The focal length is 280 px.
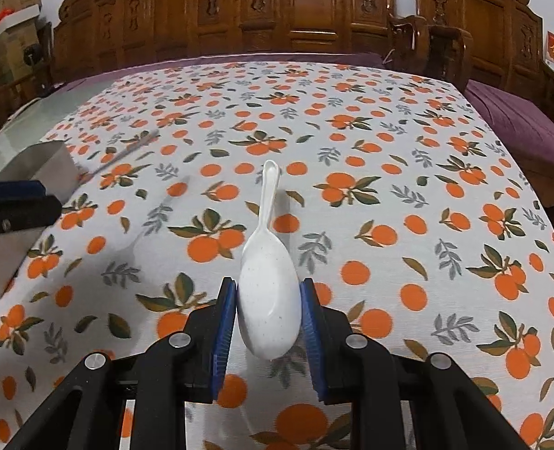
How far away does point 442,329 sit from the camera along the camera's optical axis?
15.5 centimetres

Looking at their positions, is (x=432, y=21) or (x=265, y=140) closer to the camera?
(x=265, y=140)

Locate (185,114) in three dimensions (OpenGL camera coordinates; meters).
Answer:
(-0.137, 0.166, -0.386)

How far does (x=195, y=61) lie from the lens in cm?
104.7

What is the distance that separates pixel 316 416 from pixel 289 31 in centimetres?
129.8

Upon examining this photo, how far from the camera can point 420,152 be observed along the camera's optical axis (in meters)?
0.29

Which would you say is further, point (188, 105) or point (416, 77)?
point (416, 77)

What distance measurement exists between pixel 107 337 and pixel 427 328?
21.6 cm

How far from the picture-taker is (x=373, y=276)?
0.616 feet

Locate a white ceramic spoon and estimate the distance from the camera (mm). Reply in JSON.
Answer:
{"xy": [267, 275], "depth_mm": 120}

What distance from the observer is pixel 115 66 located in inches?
49.19

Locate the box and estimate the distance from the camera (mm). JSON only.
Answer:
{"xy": [40, 169], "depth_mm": 219}

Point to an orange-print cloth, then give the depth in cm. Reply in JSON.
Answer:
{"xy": [406, 184], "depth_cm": 25.3}

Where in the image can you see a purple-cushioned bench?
(534, 128)

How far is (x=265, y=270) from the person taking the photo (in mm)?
122

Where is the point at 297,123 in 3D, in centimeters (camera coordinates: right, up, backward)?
(2.6, 12.9, -34.3)

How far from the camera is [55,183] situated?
245 millimetres

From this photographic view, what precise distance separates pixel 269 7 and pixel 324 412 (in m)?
1.35

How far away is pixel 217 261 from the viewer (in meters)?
0.20

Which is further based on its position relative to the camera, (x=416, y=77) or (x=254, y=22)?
(x=254, y=22)

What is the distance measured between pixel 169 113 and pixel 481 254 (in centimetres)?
44.5
